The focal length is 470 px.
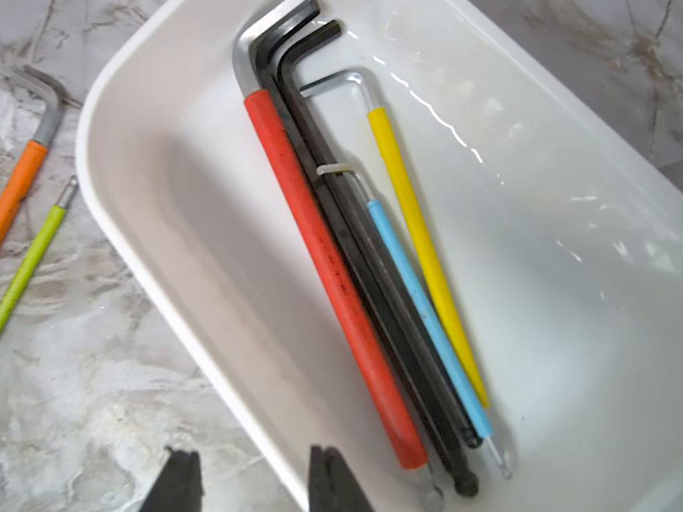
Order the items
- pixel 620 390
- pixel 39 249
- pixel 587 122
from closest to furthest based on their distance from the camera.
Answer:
pixel 587 122 < pixel 620 390 < pixel 39 249

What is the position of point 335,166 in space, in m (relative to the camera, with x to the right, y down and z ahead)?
(-0.005, -0.042, 0.231)

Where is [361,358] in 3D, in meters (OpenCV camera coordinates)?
(0.007, 0.043, 0.226)

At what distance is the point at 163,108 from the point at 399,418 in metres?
0.182

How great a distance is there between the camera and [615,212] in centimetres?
21.2

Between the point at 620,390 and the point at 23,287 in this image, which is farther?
the point at 23,287

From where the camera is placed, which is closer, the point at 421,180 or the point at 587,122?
the point at 587,122

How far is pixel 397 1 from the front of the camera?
0.698 ft

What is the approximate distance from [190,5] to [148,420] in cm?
19.4

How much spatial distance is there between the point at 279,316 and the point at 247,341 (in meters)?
0.022

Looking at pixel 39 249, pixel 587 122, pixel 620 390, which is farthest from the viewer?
pixel 39 249

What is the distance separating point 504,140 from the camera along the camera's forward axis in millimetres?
231

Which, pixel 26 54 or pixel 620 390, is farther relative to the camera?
pixel 26 54

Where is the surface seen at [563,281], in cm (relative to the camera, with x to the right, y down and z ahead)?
(9.8, 0.9, 23.9)

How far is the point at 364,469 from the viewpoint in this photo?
0.783 feet

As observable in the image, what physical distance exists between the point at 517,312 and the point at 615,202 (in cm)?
6.1

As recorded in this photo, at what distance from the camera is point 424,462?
0.741 ft

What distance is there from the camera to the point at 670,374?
0.628 feet

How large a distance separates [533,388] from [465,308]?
0.138 ft

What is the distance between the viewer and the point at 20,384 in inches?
9.49

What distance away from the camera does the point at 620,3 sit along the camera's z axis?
24.9 centimetres

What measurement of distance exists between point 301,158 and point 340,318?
7.6 cm

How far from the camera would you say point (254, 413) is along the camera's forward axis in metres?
0.179
